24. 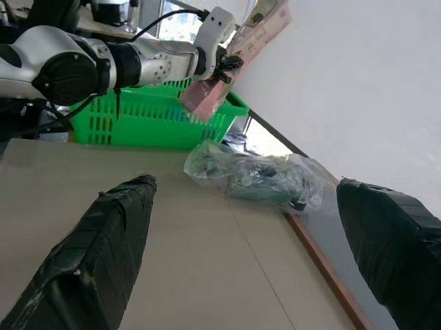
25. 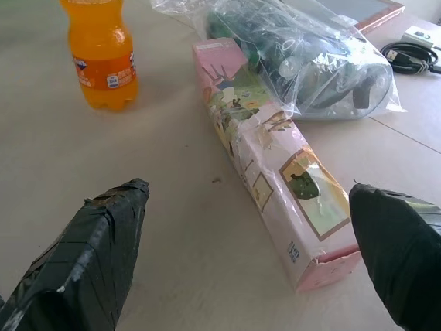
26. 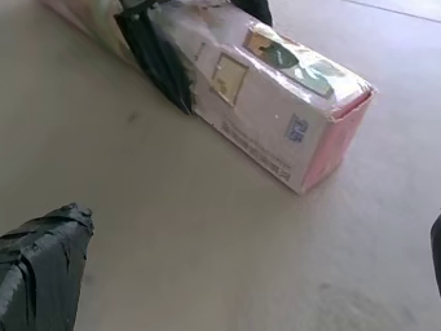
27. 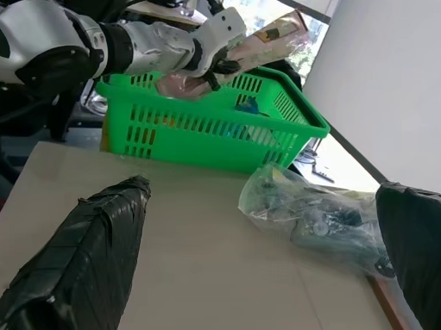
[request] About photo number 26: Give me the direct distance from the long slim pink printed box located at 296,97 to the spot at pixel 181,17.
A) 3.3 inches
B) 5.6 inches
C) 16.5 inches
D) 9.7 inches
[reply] A
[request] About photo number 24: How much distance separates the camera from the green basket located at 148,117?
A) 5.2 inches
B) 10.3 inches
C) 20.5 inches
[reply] C
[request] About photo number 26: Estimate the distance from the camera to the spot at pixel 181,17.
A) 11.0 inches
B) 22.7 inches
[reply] A
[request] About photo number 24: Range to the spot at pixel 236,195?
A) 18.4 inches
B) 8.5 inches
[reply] A
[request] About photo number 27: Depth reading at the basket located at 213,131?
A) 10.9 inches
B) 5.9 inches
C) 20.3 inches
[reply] C
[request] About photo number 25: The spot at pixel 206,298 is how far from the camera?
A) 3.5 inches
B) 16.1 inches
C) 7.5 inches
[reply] C
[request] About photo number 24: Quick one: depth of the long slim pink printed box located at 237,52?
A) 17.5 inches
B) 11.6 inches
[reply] A
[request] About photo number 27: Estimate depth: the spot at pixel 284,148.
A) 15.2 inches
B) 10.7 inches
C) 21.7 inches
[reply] C
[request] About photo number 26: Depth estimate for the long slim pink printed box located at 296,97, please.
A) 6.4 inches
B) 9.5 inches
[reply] B
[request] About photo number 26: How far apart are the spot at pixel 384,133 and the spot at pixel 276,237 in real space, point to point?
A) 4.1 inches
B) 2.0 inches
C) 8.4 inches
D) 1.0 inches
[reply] A
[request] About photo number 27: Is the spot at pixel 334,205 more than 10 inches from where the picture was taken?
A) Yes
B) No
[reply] A
